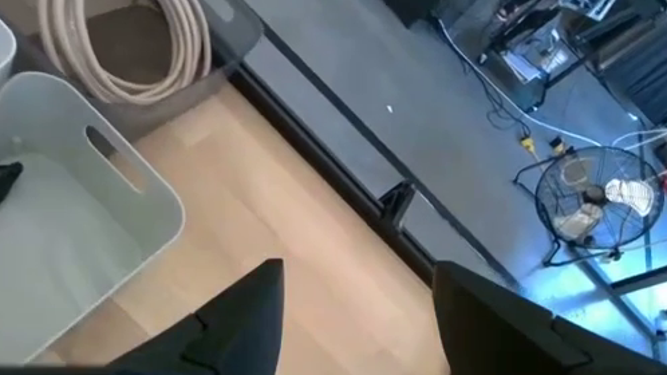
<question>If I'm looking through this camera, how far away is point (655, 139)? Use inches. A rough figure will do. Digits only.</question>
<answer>163</answer>
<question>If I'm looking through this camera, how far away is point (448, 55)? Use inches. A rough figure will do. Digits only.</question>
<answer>114</answer>
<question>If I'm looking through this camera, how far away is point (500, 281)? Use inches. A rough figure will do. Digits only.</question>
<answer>80</answer>
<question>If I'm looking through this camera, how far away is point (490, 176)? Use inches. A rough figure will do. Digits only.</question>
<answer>96</answer>
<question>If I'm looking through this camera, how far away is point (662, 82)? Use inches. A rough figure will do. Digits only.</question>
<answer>161</answer>
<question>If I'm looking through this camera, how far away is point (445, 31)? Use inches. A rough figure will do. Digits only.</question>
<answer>118</answer>
